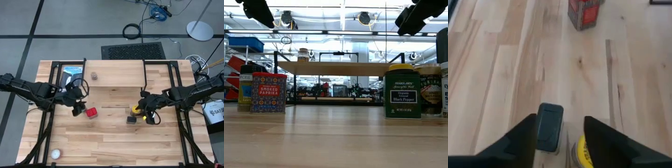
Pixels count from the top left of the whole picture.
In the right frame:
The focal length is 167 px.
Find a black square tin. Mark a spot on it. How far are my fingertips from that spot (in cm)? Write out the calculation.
Where the fingertips would meet: pixel (562, 122), depth: about 10.9 cm
Black square tin: pixel (549, 127), depth: about 20.0 cm
Ahead = object depth - fingertip depth = 20.0 - 10.9 = 9.1 cm
Right of the fingertips: about -0.6 cm
Down from the fingertips: about 2.2 cm
Straight-line distance = sqrt(ahead^2 + right^2 + down^2) = sqrt(9.1^2 + (-0.6)^2 + 2.2^2) = 9.4 cm
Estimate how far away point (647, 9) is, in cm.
35.9
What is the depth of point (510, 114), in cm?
29.7
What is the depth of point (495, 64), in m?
0.34
